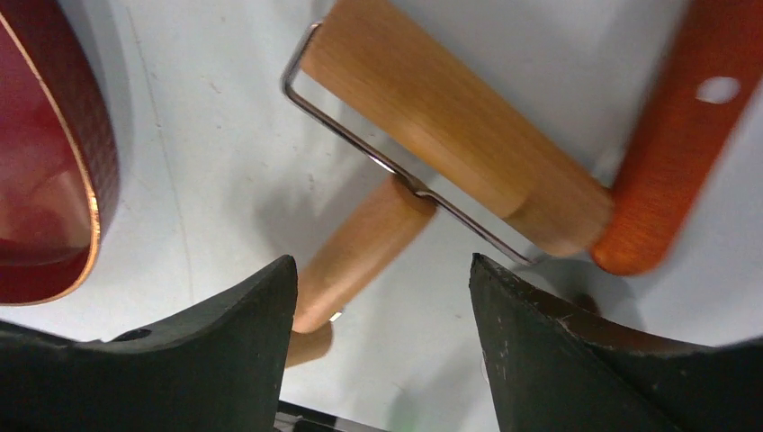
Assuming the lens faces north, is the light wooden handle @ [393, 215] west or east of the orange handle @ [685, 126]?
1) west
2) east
1) west
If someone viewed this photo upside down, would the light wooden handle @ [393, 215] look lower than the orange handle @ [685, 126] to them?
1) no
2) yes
1) no
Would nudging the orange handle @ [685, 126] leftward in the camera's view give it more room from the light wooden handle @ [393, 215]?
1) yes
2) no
2) no
